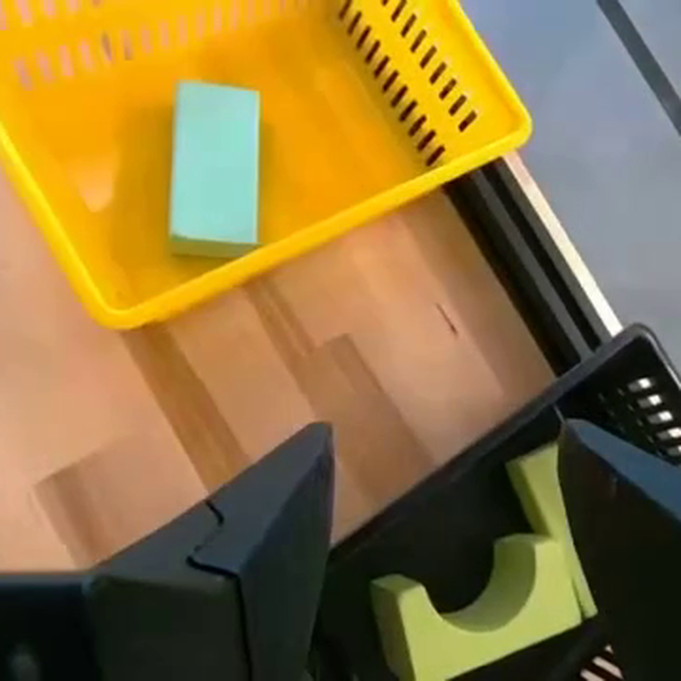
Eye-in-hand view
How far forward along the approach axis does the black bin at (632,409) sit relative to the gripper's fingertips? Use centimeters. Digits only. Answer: 10.8
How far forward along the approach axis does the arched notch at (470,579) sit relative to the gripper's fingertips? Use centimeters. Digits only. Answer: 8.4
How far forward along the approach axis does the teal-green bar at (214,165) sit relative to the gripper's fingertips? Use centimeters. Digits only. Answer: 12.4
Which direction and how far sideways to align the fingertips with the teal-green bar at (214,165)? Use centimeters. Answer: left: 7.3
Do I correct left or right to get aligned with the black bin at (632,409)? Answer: right
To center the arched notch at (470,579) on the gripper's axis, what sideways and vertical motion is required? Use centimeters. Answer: right: 1.6 / down: 10.4
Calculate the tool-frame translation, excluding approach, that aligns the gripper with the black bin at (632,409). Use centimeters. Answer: right: 7.7 / down: 4.7
